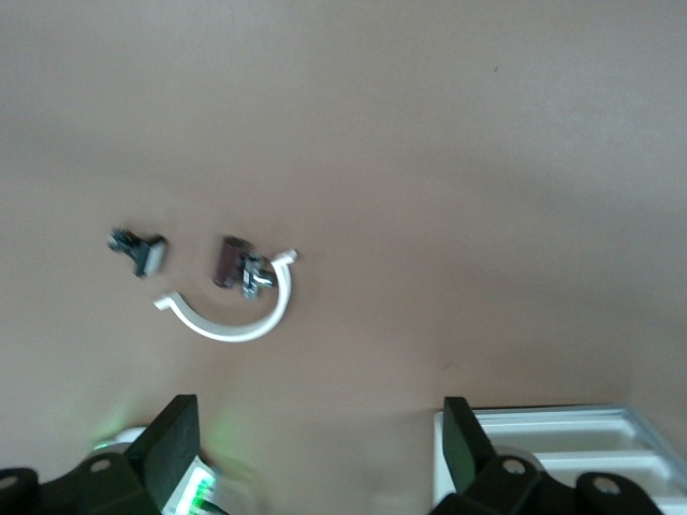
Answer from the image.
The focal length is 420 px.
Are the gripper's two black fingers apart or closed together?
Apart
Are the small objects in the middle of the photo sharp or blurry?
Somewhat blurry
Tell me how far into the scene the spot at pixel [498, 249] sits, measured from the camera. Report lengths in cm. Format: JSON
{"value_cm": 51.7}
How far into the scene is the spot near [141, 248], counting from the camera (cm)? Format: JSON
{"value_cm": 50.9}
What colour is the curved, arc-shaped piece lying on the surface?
The curved piece is white.
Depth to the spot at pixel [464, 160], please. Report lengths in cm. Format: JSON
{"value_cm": 47.5}
